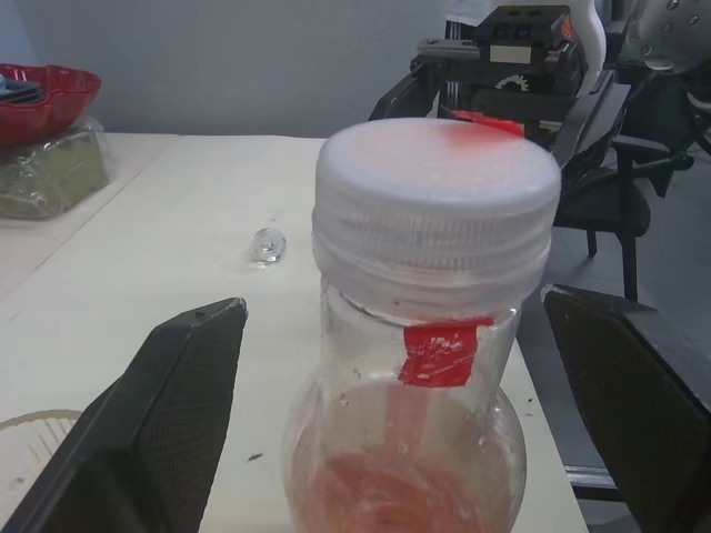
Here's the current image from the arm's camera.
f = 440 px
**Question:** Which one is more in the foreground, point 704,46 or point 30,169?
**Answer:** point 704,46

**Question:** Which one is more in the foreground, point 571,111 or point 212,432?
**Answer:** point 212,432

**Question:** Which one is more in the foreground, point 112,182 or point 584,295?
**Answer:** point 584,295

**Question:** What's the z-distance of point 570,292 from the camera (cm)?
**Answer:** 8.7

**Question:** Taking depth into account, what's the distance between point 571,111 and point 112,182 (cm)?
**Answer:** 52.3

